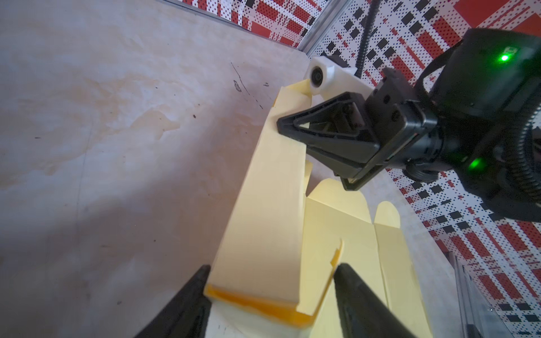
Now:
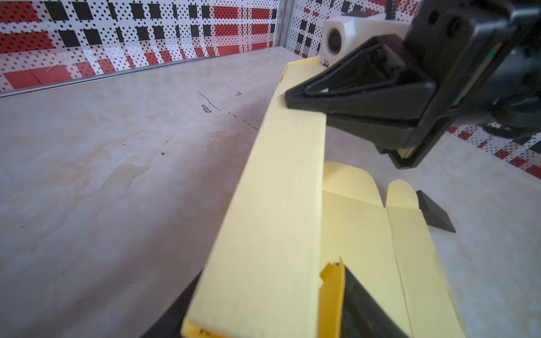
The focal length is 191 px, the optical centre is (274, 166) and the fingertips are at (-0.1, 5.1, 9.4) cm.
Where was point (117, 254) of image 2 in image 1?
[143, 208]
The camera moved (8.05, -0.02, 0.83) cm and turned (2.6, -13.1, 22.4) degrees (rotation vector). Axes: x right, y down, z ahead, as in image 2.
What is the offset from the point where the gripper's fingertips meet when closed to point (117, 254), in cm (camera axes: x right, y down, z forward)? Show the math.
Same point in image 1: (143, 208)
Lens distortion: small
With the camera's turn undone = (143, 208) rotated by (-2.6, 13.1, -22.4) degrees = (221, 247)
Parallax in x = 221 - 117 = 104 px
Pixels from centre = 221 - 274 = -53 px
Depth = (focal length * move right - pixels from centre * move ahead) / parallax = (191 * 8.05 - (-53) * 0.83) / 104 = (1537.55 - (-43.99)) / 104 = 1581.54 / 104 = 15.2 cm
Right of the camera: about -12.6 cm
Down from the camera: about 6.5 cm
Offset = (right, down, depth) - fingertips = (-12.6, 6.5, 15.2) - (-0.1, 5.1, 9.4) = (-12.5, 1.4, 5.8) cm
Between the fingers? no
